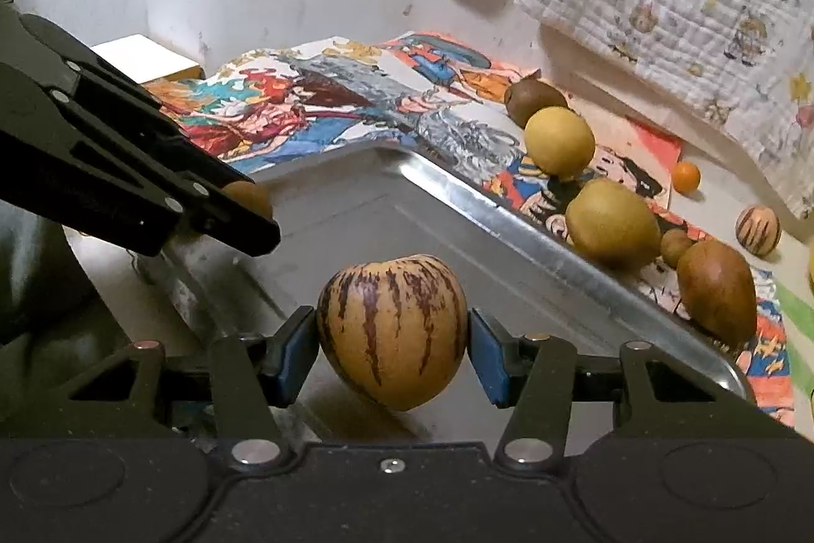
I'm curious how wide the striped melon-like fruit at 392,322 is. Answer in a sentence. The span of the striped melon-like fruit at 392,322 from edge to edge is 4.2 cm.
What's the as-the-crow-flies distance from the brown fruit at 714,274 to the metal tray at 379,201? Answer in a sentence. A straight line from the brown fruit at 714,274 to the metal tray at 379,201 would be 22.1 cm long.
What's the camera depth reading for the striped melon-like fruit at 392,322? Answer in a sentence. The striped melon-like fruit at 392,322 lies at roughly 12.0 cm from the camera.
